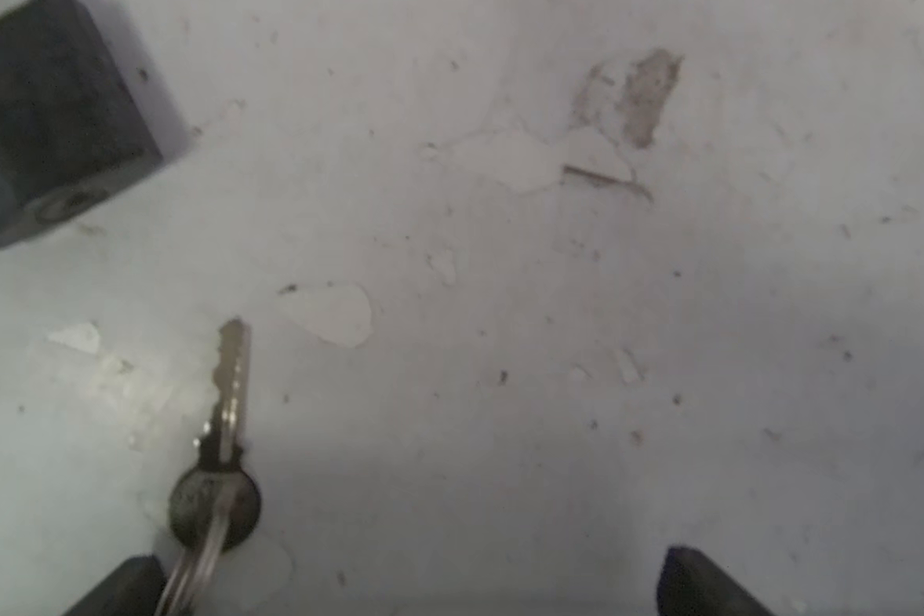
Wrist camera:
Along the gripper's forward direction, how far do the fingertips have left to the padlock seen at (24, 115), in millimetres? 24 millimetres
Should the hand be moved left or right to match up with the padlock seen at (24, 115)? left
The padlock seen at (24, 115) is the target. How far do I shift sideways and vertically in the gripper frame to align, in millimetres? left by 59 millimetres, up by 71 millimetres
